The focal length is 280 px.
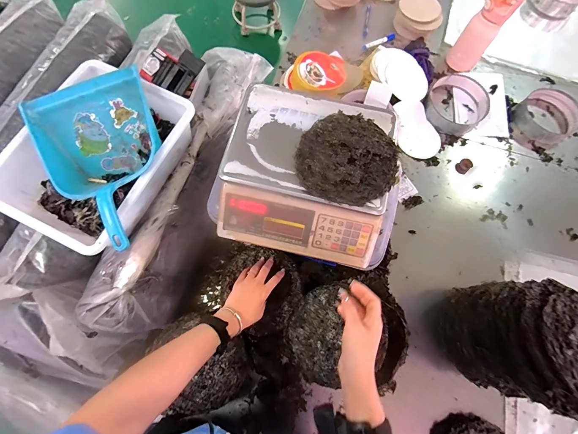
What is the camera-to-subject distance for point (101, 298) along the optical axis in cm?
56.6

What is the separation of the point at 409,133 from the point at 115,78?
31.19 inches

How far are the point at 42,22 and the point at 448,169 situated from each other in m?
1.232

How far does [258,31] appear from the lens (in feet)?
5.746

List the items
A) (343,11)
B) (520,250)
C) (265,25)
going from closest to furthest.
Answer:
(520,250)
(343,11)
(265,25)

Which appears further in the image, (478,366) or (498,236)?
(498,236)

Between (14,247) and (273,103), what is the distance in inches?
24.19

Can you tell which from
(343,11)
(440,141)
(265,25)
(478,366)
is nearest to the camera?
(478,366)

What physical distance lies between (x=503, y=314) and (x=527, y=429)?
40.1 cm

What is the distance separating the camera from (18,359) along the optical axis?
39.38 inches

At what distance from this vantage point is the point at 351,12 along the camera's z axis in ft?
3.393

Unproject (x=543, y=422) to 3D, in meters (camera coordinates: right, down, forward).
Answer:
(0.603, 0.485, 0.666)

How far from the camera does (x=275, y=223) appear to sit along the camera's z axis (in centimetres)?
56.7

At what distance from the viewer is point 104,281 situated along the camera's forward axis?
579 millimetres

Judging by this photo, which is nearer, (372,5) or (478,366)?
(478,366)

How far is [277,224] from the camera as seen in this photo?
22.36 inches

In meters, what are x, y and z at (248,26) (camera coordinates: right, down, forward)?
(-0.245, -1.157, 1.708)

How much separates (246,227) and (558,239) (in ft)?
2.955

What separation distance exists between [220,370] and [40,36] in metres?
0.990

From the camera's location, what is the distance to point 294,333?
0.603m

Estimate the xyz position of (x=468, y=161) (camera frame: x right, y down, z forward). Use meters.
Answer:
(0.556, -0.172, 0.872)

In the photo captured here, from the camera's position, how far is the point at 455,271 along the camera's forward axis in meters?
0.779
